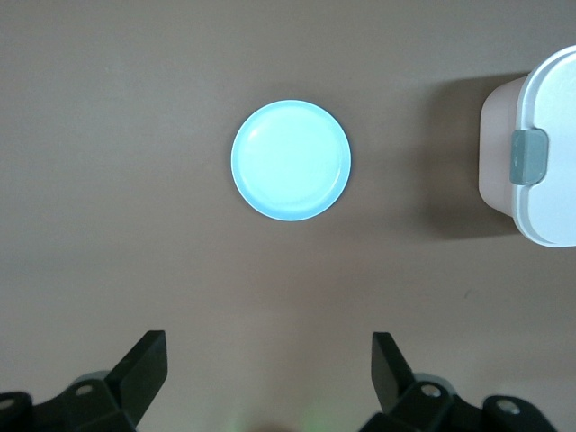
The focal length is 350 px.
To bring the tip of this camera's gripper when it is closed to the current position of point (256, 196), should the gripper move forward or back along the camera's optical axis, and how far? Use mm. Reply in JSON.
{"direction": "forward", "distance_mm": 401}

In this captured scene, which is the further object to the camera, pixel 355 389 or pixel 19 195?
pixel 355 389

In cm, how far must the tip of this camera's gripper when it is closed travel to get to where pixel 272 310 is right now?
46.9

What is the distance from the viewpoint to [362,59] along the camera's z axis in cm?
52.4

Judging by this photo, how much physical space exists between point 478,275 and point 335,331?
0.27 metres

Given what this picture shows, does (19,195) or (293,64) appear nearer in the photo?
(293,64)

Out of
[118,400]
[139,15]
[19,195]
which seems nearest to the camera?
[118,400]

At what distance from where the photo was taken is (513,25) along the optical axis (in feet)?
1.68

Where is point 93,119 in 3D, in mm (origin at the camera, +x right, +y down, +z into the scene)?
(-309, -157, 542)

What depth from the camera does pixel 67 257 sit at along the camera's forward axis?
1.955 feet

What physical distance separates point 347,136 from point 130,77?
0.35 m

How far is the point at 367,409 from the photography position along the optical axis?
67.6cm

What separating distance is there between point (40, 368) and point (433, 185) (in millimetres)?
782

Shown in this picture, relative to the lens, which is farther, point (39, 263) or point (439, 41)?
point (39, 263)

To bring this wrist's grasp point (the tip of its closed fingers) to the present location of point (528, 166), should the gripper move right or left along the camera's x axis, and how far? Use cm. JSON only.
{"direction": "right", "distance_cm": 28.9}

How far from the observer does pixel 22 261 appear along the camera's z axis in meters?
0.60

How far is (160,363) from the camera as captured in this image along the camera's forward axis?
146 mm

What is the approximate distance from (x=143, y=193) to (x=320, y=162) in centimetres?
29.4

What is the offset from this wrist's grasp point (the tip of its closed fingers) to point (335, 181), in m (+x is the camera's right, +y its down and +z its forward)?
(0.081, -0.124, 0.393)

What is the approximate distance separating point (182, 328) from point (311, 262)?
0.872 ft

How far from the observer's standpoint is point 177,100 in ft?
1.76

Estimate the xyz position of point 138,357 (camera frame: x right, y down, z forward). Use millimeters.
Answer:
(-55, 50, 125)

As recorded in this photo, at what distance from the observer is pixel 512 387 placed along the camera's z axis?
666 millimetres

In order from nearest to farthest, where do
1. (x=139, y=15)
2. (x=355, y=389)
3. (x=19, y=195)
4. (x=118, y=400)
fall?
(x=118, y=400) < (x=139, y=15) < (x=19, y=195) < (x=355, y=389)

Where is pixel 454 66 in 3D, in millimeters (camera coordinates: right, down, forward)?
(249, -234, 526)

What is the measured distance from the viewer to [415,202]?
577mm

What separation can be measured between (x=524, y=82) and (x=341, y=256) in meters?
0.35
